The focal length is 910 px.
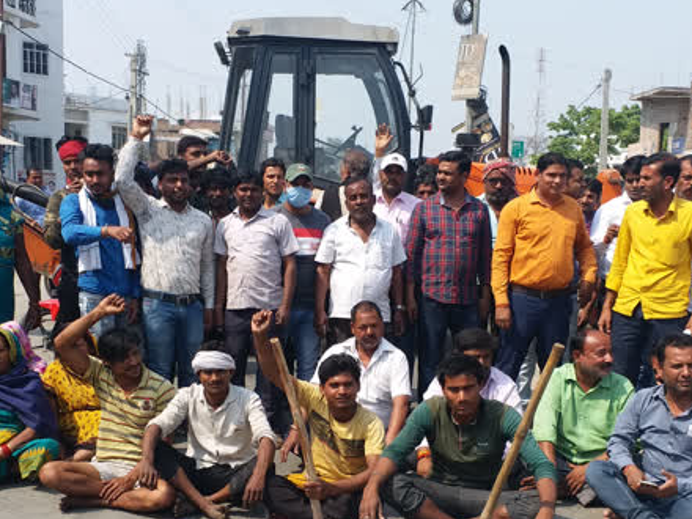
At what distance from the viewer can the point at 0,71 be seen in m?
29.6

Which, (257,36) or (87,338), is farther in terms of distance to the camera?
(257,36)

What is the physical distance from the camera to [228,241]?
6165 millimetres

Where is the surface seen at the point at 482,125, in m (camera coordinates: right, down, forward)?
(1.62, -1.60, 11.05)

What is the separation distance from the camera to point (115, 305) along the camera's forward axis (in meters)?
5.40

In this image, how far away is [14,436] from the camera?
5.37 m

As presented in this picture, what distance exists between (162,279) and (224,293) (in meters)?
0.51

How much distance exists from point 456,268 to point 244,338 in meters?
1.52

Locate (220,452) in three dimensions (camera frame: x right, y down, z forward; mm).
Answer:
(-692, 1066, 4988)

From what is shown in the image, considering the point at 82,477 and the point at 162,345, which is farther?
the point at 162,345

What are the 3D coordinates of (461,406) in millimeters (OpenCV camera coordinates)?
(578, 737, 4550)

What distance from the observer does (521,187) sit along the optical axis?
9.69 metres

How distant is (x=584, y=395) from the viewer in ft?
18.0

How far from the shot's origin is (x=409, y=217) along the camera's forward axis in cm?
672

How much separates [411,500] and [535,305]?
2.10 metres

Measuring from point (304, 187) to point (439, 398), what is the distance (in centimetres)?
261

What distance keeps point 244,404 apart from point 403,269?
179 centimetres

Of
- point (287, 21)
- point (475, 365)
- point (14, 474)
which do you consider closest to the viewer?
point (475, 365)

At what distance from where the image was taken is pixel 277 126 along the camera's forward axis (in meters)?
8.52

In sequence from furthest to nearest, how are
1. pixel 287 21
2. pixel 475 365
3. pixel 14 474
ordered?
1. pixel 287 21
2. pixel 14 474
3. pixel 475 365

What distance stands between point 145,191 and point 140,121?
0.77m

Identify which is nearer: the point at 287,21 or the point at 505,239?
the point at 505,239

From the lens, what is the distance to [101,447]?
204 inches
